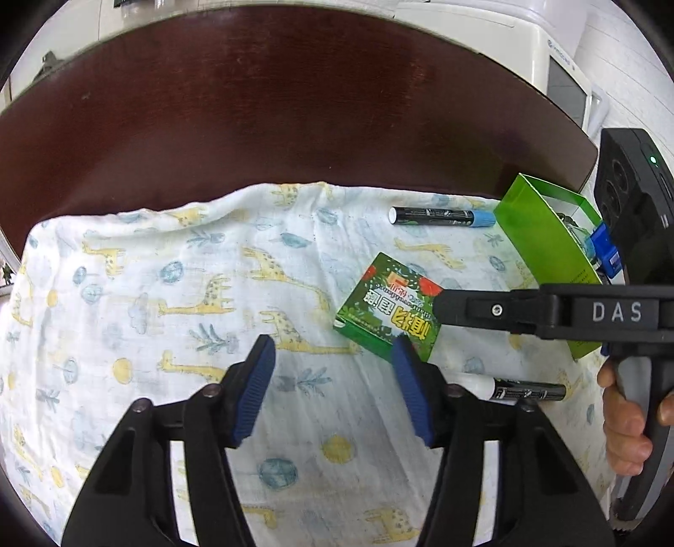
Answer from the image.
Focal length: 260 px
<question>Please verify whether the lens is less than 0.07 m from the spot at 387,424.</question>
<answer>No.</answer>
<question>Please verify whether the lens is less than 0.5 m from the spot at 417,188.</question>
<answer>Yes.</answer>
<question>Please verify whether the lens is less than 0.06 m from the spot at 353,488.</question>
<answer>No.</answer>
